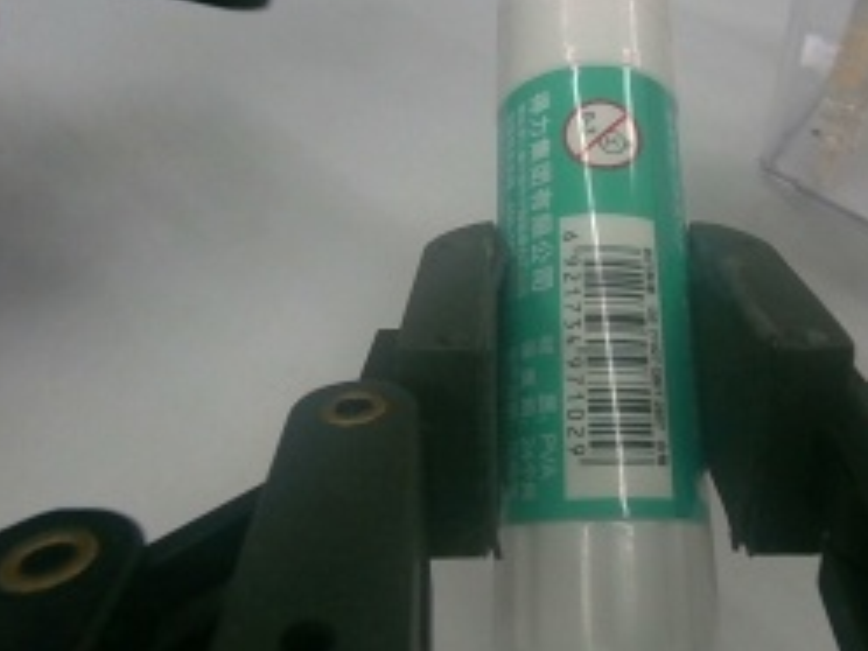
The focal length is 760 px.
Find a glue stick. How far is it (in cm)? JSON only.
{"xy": [603, 537], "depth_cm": 8.4}
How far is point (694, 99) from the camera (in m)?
0.215
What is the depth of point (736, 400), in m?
0.083
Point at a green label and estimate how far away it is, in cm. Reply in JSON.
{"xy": [596, 358], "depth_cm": 9.0}
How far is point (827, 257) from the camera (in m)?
0.183
